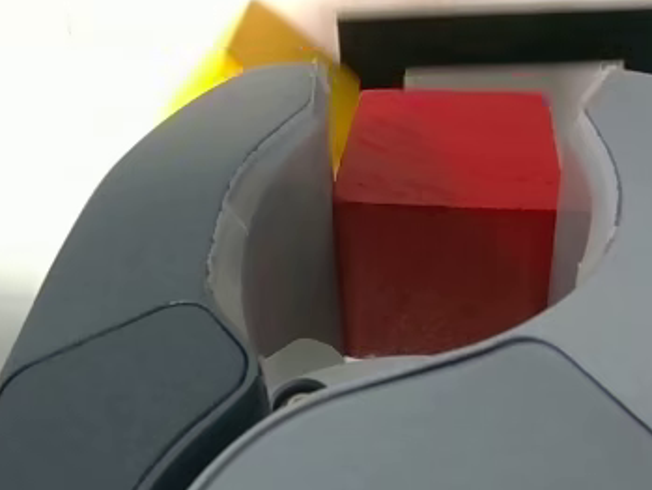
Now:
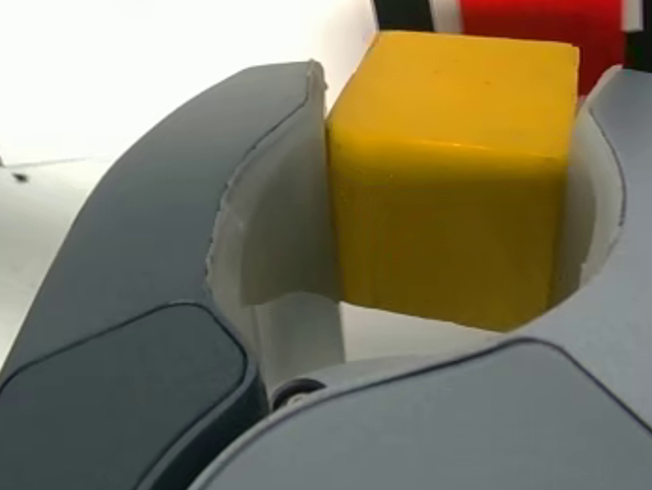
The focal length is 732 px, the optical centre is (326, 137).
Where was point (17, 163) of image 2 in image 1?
out of view
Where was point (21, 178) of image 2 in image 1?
out of view
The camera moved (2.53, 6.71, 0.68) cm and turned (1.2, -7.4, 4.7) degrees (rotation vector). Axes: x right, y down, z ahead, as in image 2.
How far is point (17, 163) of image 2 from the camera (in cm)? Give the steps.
In image 1: out of view, so can't triangulate
Depth by eye ≈ 29.0 cm
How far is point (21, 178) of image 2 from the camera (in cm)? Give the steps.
In image 1: out of view, so can't triangulate
Depth by eye ≈ 29.4 cm
